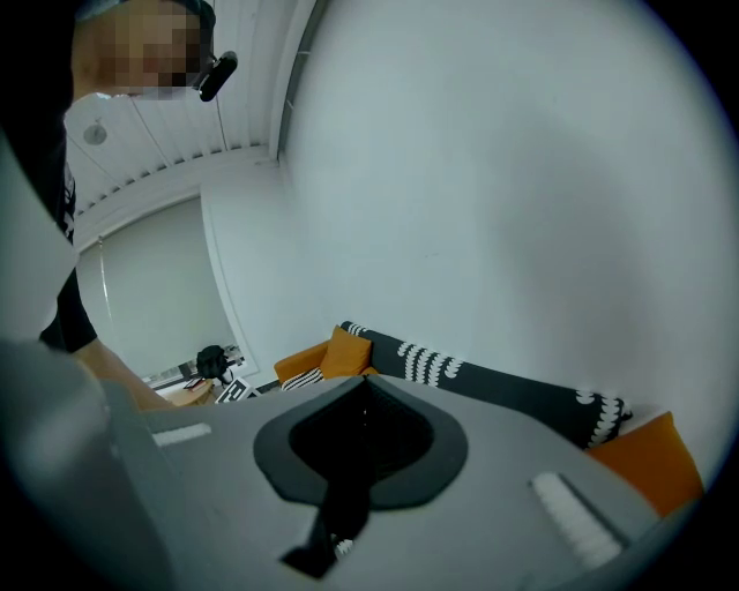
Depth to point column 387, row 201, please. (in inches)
23.3 inches.
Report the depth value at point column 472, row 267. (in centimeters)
40.5 centimeters.
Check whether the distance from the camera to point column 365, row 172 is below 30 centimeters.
No.
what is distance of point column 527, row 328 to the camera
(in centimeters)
31.5 centimeters.
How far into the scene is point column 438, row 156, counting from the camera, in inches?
14.8 inches.
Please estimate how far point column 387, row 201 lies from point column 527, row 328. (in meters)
0.579 meters.
